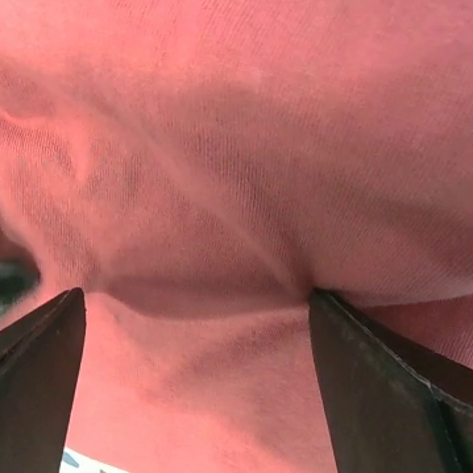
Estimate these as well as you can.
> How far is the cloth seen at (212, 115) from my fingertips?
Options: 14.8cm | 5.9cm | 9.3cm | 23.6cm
5.9cm
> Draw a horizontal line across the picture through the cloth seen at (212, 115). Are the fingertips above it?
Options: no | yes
no
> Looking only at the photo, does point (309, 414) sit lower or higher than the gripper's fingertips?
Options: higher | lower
lower
